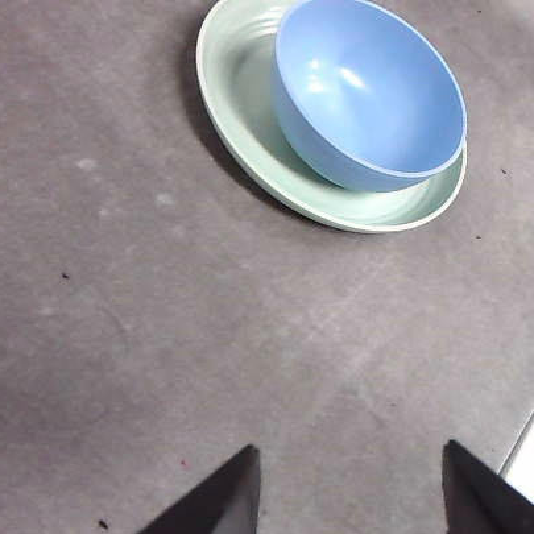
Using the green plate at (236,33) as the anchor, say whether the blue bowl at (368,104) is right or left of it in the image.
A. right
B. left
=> A.
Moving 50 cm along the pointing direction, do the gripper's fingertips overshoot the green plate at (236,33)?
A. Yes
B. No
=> A.
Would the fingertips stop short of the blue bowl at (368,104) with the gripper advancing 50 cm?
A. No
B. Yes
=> A.
